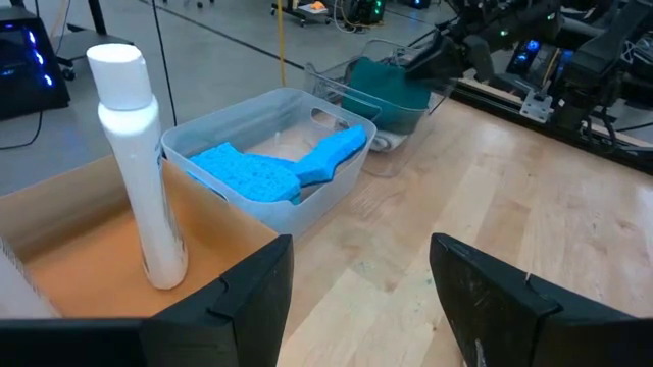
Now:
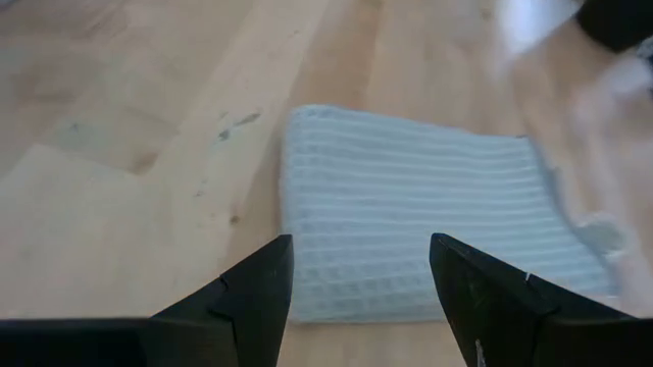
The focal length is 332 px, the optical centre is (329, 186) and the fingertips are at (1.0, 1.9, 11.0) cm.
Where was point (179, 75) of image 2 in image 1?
[405, 244]
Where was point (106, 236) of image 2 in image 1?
[375, 321]
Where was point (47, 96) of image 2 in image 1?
[350, 247]
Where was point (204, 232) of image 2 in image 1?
[419, 332]
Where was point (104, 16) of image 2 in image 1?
[372, 209]
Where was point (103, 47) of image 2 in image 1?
[372, 225]
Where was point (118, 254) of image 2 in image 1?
[380, 332]
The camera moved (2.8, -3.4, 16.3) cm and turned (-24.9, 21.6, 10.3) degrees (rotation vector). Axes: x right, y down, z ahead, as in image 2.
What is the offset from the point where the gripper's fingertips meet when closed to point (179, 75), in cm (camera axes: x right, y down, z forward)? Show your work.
Same point in image 1: (405, 244)
Lens distortion: small
Without the rotation = (405, 244) rotated by (24.9, -21.6, -10.3) degrees = (273, 93)
Disparity in x = 273 − 179 = 94 px
Pixels from centre = 273 − 329 = -56 px
Depth = (focal length × move right − pixels from centre × move ahead) ÷ disparity = (332 × 2.8 − (-56) × 16.3) ÷ 94 = (929.6 − (-912.8)) ÷ 94 = 1842.4 ÷ 94 = 19.6 cm
Right of the camera ≈ -9.0 cm
Down from the camera ≈ -6.6 cm
From the fingertips = (right, down, depth) − fingertips = (-9.0, -6.6, 19.6) − (1.0, 1.9, 11.0) = (-10.0, -8.5, 8.6) cm
Between the fingers? no
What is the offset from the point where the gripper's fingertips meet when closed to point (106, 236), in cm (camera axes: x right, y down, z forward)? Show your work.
Same point in image 1: (375, 321)
Lens distortion: small
Without the rotation = (375, 321) rotated by (24.9, -21.6, -10.3) degrees = (257, 171)
Disparity in x = 257 − 106 = 151 px
Pixels from centre = 257 − 329 = -72 px
Depth = (focal length × move right − pixels from centre × move ahead) ÷ disparity = (332 × 2.8 − (-72) × 16.3) ÷ 151 = (929.6 − (-1173.6)) ÷ 151 = 2103.2 ÷ 151 = 13.9 cm
Right of the camera ≈ -9.5 cm
Down from the camera ≈ 2.1 cm
From the fingertips = (right, down, depth) − fingertips = (-9.5, 2.1, 13.9) − (1.0, 1.9, 11.0) = (-10.5, 0.2, 2.9) cm
Between the fingers? no
